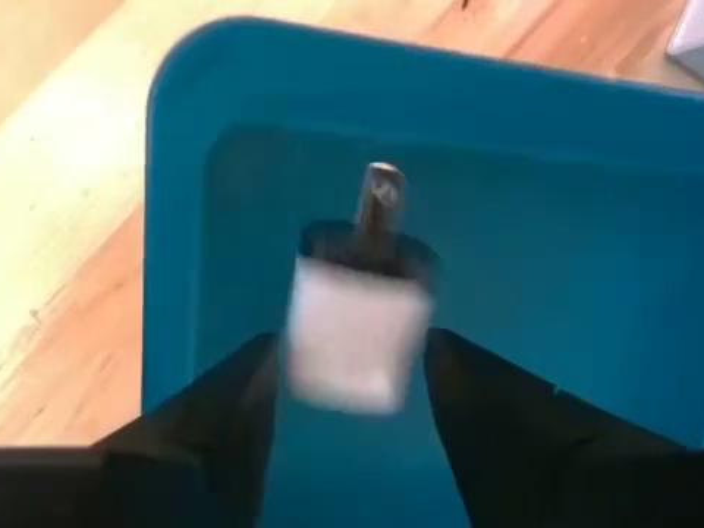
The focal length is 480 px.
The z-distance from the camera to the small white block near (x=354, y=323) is 0.10 meters.
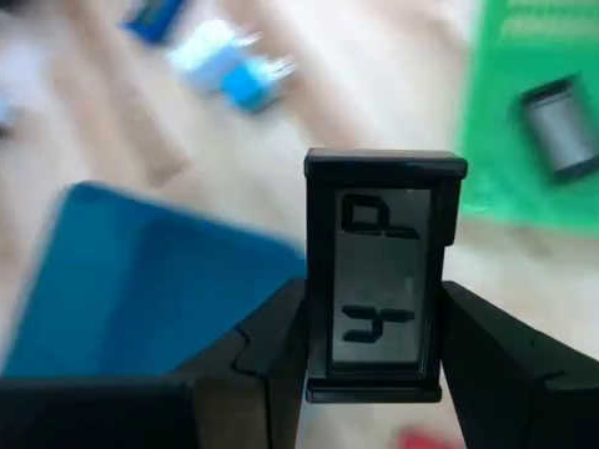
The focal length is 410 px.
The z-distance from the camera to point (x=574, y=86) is 0.24 meters.
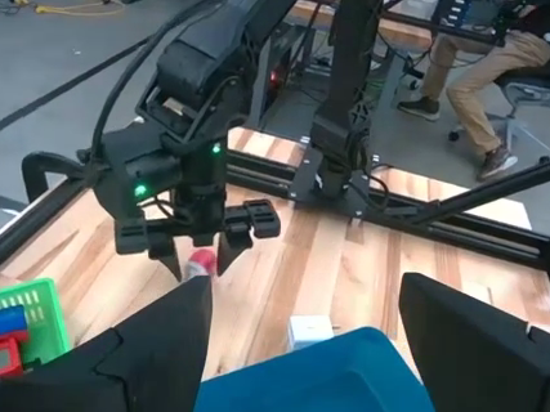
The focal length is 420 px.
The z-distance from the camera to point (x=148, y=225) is 0.45 meters.
